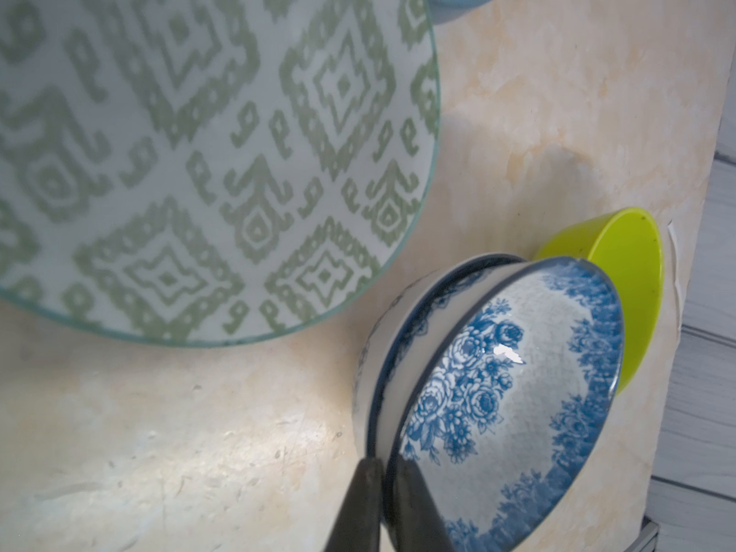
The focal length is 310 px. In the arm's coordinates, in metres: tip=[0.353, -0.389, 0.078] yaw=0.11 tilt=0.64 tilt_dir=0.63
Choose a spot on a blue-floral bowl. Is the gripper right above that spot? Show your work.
Blue-floral bowl: at (501, 424)
Where the gripper would land: (307, 385)
Error right in the image: about 0.080 m
Error up in the image: about -0.022 m
Image right, in the arm's axes = (cos(yaw), sin(yaw)) = (cos(0.11), sin(0.11)) = (0.994, 0.110)
Image up, in the arm's axes = (-sin(yaw), cos(yaw)) = (-0.110, 0.994)
Move = error right * image right + error up * image up = 0.080 * (0.994, 0.110) + (-0.022) * (-0.110, 0.994) = (0.082, -0.013) m
Goal = tip + move = (0.353, -0.389) + (0.082, -0.013) = (0.435, -0.402) m
Length of the move = sqrt(0.082^2 + (-0.013)^2) = 0.083 m
Lined up (within 0.02 m)? 0.083 >= 0.02, so no
